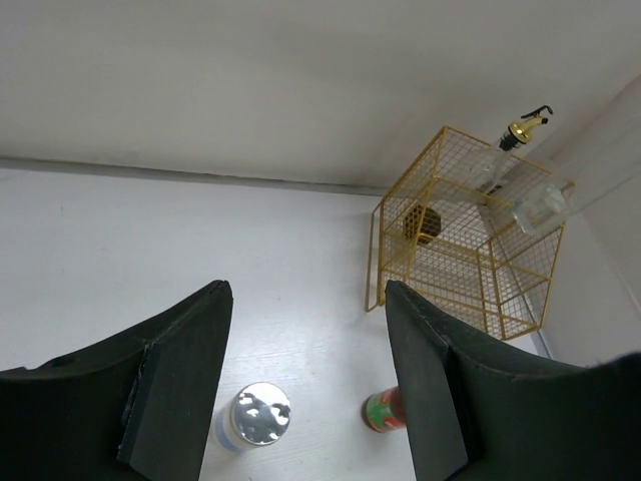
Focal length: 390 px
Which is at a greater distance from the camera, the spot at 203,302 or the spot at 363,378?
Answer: The spot at 363,378.
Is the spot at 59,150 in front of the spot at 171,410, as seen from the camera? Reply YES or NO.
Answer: NO.
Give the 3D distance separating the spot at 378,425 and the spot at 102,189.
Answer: 52.8 cm.
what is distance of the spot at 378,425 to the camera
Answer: 54.0 cm.
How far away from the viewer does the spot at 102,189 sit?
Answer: 58.5 cm.
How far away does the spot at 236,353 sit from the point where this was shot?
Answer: 54.2 cm.
